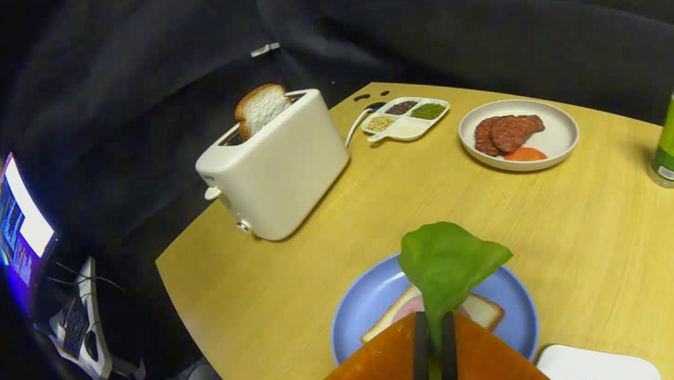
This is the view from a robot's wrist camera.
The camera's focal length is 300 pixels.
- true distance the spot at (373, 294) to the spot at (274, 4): 109.0 centimeters.
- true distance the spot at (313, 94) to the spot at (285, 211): 20.3 centimeters.
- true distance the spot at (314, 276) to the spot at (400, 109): 42.6 centimeters.
